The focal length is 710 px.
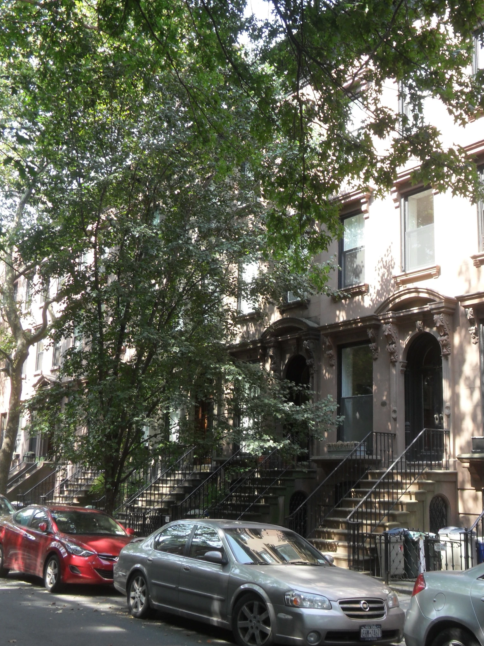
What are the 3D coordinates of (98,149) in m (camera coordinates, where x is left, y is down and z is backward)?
(3.03, -3.66, -15.10)

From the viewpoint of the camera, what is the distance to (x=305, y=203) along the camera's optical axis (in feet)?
35.2

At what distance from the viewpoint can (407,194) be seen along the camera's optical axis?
17.2 meters

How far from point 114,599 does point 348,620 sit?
5.36 metres

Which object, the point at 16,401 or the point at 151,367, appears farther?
the point at 16,401

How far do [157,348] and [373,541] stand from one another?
6.05 m

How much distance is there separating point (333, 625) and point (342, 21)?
705 cm

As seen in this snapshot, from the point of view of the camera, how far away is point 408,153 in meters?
10.9

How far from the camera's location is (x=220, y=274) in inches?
627

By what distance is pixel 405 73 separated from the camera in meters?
9.79

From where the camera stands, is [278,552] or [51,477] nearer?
[278,552]

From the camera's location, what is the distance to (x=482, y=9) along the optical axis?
8593 millimetres

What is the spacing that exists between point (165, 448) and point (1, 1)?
10215 millimetres

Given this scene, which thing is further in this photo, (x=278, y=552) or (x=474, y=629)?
(x=278, y=552)

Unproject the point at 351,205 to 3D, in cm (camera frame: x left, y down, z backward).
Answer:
(-286, -307, -1857)

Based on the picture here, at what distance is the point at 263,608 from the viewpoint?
8107 millimetres

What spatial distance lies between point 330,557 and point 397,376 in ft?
21.0

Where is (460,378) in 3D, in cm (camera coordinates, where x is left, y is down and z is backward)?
(-465, 118, -1509)

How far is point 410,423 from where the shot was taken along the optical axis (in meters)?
16.3

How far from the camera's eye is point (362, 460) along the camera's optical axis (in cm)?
1626

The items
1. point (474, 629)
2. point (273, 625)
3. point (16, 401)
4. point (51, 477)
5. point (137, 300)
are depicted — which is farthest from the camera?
point (51, 477)

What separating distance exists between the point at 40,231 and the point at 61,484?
496 inches

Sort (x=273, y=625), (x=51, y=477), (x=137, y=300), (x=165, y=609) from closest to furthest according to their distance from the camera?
(x=273, y=625) → (x=165, y=609) → (x=137, y=300) → (x=51, y=477)
